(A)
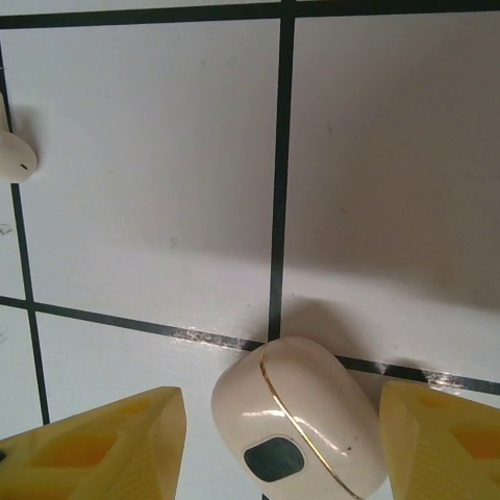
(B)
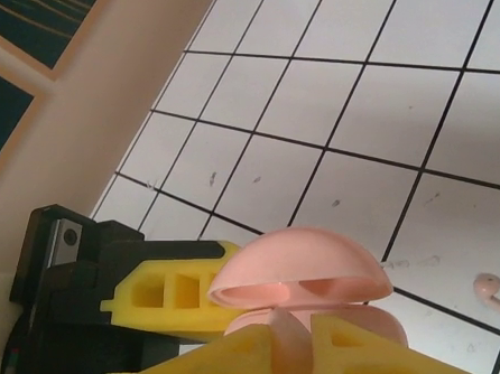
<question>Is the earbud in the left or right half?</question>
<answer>Right.</answer>
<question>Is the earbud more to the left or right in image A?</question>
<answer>Left.</answer>
